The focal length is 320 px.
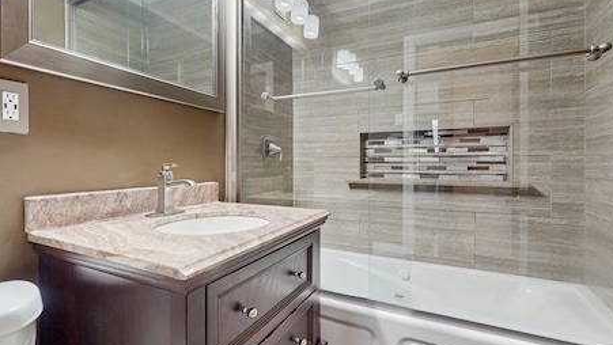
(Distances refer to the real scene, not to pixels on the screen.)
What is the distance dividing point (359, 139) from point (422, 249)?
764mm

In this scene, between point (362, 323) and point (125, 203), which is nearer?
point (125, 203)

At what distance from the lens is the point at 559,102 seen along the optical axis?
1.80 m

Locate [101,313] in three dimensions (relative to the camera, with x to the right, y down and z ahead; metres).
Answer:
(-0.46, 0.31, 0.66)

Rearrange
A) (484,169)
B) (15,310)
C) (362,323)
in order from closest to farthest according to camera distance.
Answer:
(15,310) → (362,323) → (484,169)

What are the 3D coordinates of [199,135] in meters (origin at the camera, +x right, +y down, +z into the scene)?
(-0.51, -0.18, 1.43)

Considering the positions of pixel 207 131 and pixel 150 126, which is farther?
pixel 207 131

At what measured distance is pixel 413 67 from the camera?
2.01 metres

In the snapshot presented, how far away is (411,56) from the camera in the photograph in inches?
79.7

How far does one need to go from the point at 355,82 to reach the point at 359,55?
18 cm

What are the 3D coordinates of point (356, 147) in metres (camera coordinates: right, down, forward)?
(0.31, -0.17, 2.20)

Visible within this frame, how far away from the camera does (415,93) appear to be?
2020 millimetres

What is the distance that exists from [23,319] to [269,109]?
1.66 metres

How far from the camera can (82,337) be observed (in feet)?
2.28

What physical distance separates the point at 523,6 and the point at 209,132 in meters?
1.76

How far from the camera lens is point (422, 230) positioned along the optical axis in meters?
2.05

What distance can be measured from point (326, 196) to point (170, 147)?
124 cm

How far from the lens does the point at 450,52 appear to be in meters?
1.96

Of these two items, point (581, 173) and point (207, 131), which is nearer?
point (207, 131)

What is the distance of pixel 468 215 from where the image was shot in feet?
6.54

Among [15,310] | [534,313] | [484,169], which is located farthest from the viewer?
[484,169]

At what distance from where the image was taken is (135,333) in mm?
621

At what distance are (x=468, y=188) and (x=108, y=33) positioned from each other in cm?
195
